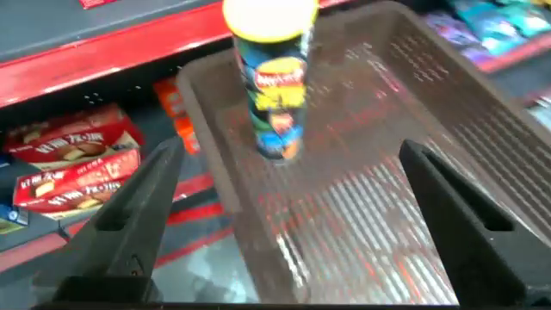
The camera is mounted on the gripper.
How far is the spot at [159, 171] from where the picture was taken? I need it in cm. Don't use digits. ten centimetres
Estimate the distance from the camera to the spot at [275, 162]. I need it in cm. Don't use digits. forty-one centimetres
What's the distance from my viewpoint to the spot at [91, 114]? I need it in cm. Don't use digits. sixty-three centimetres
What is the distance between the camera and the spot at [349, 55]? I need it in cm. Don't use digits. forty-eight centimetres
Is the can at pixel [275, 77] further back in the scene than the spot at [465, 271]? yes
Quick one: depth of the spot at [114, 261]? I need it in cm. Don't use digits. seven centimetres
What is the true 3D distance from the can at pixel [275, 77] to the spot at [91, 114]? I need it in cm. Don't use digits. fifty-four centimetres
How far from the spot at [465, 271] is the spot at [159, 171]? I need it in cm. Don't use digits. ten centimetres
